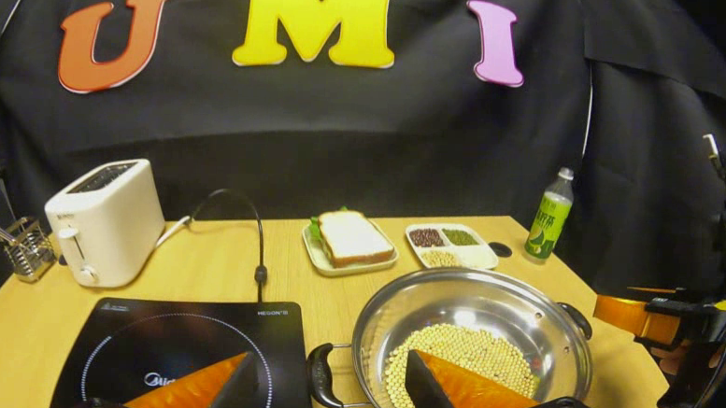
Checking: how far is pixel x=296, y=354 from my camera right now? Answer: 23.5 cm
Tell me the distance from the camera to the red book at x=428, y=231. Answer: I can't tell, because I don't see any red book.
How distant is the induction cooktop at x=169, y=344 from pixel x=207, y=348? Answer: 4.0 cm
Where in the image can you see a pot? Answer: x=474, y=337
